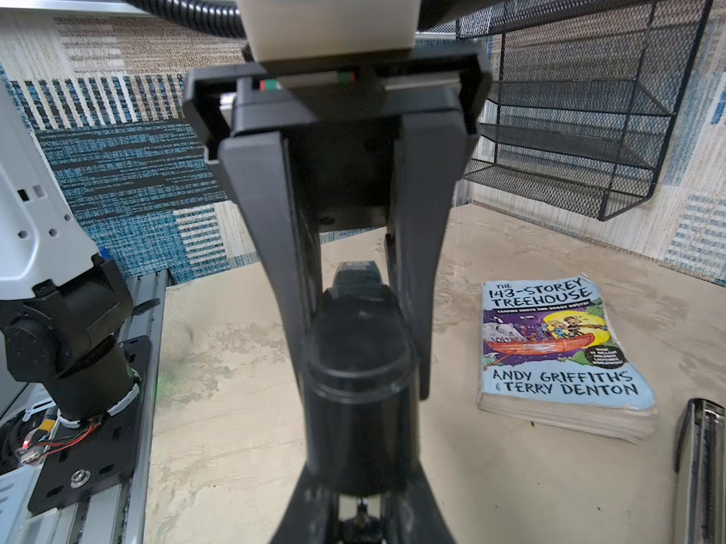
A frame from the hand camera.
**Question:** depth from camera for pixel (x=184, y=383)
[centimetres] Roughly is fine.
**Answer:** 36 centimetres.

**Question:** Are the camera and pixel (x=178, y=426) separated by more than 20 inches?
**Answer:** No.

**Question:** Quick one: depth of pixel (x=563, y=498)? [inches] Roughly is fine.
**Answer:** 9 inches.

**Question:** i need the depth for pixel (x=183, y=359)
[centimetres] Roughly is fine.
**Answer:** 39 centimetres.

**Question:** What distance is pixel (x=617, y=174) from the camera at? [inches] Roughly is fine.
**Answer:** 21 inches.

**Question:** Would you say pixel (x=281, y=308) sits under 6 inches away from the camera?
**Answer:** Yes.

